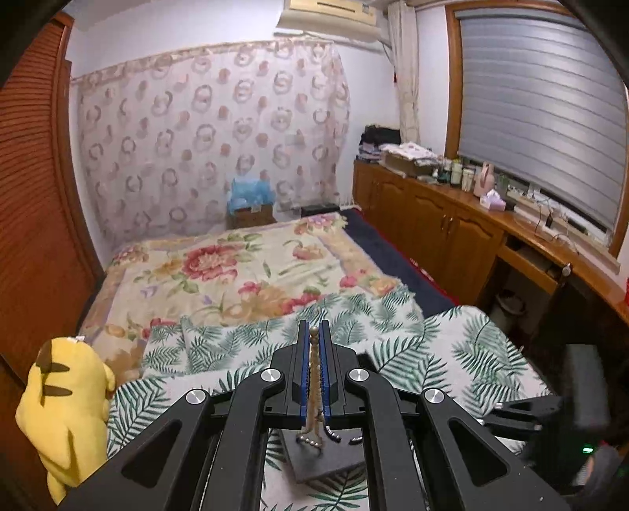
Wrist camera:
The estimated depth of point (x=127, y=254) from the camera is 100.4 centimeters.
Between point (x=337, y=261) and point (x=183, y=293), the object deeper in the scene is point (x=337, y=261).
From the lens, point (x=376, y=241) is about 122.6 centimeters away.
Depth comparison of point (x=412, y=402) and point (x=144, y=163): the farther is point (x=144, y=163).
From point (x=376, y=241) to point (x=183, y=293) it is 95.1 centimeters.
